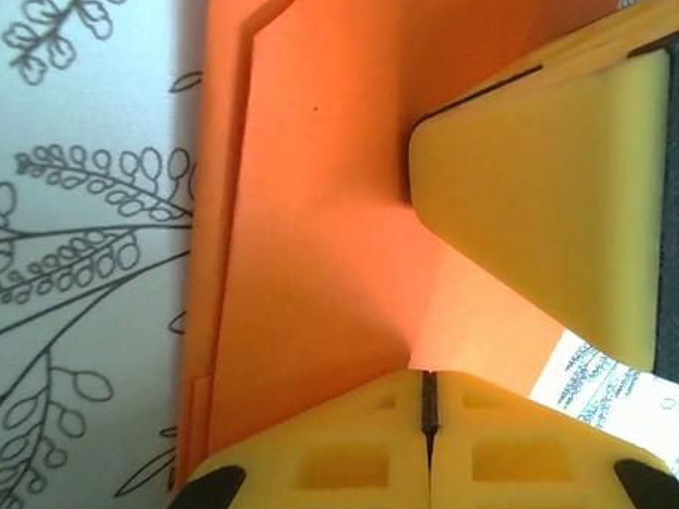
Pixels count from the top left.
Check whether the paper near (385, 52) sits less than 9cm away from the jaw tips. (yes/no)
yes

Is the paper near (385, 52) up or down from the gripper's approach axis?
up

